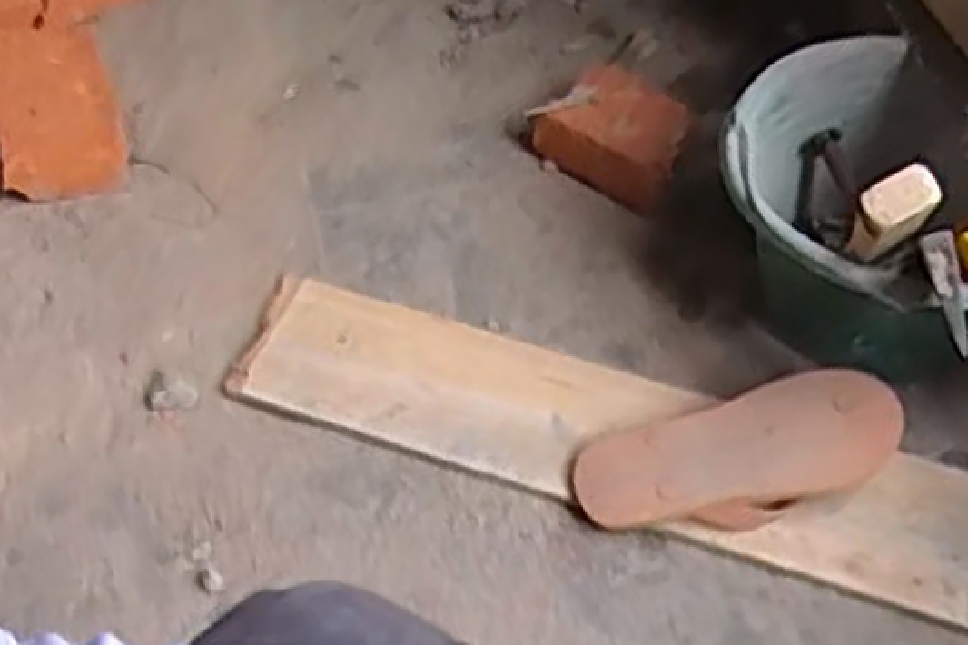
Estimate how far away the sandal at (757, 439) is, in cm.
88.1
